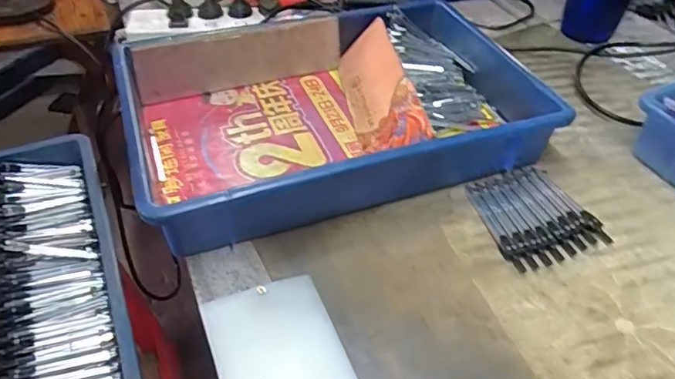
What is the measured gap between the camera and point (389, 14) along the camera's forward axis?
2.078ft

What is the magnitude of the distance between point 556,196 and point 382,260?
0.654 ft

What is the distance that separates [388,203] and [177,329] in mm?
744

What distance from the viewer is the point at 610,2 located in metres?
0.710

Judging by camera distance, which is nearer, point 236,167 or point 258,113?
point 236,167

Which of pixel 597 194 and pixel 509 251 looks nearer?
pixel 509 251

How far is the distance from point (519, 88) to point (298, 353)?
0.419 meters

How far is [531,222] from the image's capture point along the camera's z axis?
1.611 ft

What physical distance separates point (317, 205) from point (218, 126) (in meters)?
0.180

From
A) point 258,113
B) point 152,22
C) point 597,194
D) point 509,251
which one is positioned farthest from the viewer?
point 152,22

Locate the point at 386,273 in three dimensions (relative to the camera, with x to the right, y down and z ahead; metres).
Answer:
(0.043, 0.073, 0.447)

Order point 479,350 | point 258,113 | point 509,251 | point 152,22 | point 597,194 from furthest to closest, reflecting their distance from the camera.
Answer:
point 152,22
point 258,113
point 597,194
point 509,251
point 479,350

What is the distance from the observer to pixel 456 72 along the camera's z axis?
0.651 metres

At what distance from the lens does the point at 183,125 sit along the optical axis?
0.575m

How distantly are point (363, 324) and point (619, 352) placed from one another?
204 millimetres

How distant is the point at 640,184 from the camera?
0.544 m

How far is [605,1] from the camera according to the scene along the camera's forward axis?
70.8 centimetres

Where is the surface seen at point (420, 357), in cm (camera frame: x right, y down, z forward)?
(6.5, 13.0, 39.9)

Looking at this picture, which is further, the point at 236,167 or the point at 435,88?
the point at 435,88

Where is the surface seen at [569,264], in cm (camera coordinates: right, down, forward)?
(21.2, 6.9, 46.5)

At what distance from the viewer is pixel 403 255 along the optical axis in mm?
462

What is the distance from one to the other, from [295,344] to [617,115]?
0.499 metres

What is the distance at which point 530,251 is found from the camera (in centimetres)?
47.1
